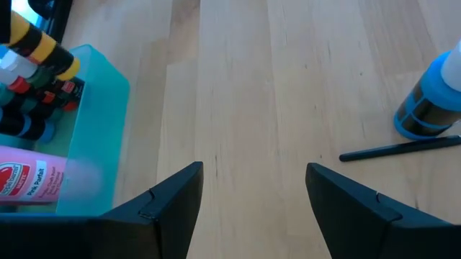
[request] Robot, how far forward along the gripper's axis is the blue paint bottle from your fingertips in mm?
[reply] 45 mm from the fingertips.
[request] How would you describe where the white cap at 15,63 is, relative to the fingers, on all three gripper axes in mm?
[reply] That's 262 mm to the left, 38 mm up and 180 mm forward.
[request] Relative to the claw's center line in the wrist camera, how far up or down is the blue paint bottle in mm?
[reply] I'd say 16 mm up.
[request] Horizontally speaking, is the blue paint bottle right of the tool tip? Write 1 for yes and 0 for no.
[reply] 1
